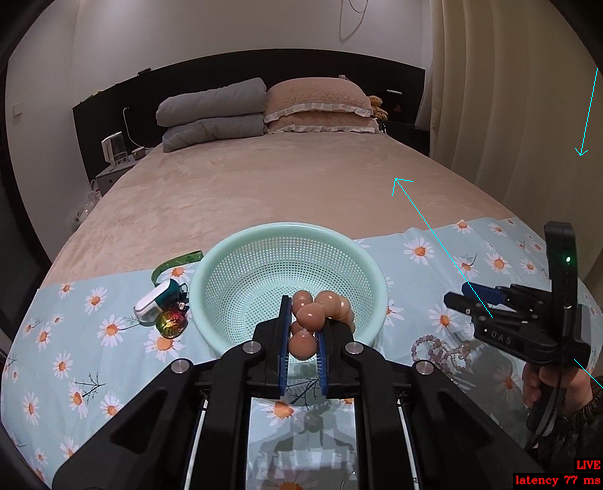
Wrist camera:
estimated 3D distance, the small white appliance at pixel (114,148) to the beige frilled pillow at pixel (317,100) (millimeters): 1374
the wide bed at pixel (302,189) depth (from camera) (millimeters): 587
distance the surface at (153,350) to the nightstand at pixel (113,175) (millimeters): 1490
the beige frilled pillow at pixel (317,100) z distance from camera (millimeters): 1139
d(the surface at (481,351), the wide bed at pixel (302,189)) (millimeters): 530
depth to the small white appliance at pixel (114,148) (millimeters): 1092
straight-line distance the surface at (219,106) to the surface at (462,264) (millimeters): 1266
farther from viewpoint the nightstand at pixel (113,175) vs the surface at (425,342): nightstand at pixel (113,175)
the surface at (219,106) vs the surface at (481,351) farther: surface at (219,106)
